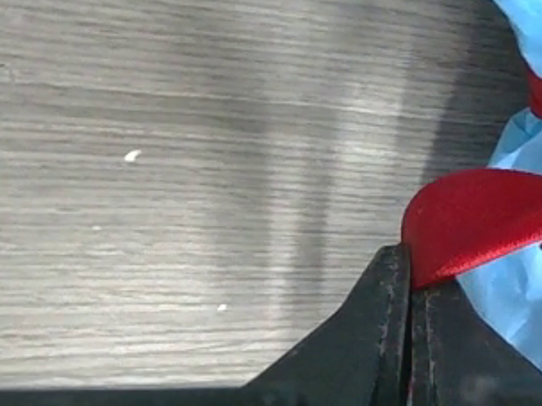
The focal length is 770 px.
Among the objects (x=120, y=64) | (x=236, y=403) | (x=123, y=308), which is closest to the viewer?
(x=236, y=403)

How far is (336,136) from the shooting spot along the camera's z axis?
7.42 inches

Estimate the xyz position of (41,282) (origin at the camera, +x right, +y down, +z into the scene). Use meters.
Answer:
(-0.050, 0.018, 0.187)

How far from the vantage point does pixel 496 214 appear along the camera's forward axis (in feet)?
0.385

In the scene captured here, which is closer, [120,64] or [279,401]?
[279,401]

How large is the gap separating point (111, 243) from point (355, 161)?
0.060 m

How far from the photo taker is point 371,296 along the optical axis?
0.381ft

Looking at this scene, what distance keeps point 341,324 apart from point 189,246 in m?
0.092

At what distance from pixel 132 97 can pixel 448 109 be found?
0.076 metres

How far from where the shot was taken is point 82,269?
188 mm

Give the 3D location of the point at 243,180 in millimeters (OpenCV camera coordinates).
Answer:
(-6, -5, 188)

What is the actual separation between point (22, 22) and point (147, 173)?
0.041 metres

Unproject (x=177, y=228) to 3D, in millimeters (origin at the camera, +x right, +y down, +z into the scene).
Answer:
(-21, 6, 189)

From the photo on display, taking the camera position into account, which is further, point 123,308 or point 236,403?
point 123,308

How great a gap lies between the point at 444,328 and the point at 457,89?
0.104 m

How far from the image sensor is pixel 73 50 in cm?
16.9

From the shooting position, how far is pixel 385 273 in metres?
0.128

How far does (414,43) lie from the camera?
183 millimetres

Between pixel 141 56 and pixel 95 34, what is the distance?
0.010 meters

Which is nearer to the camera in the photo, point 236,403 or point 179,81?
point 236,403

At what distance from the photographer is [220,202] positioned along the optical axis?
0.189 m

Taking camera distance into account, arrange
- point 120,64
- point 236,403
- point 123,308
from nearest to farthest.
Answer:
point 236,403 < point 120,64 < point 123,308

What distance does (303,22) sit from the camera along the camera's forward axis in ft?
0.577
